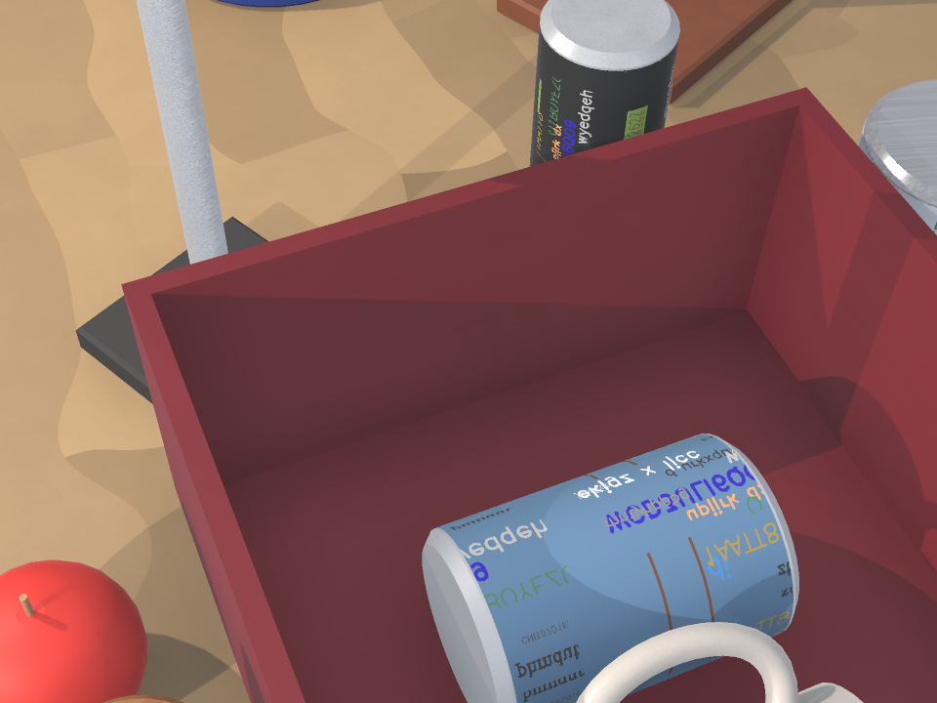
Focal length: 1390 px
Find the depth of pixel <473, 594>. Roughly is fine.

about 43 cm

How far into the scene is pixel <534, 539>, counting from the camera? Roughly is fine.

about 44 cm

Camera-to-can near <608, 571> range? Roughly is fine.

about 44 cm

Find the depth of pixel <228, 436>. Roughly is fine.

about 52 cm

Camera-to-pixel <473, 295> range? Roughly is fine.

about 52 cm

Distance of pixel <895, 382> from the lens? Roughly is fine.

about 51 cm

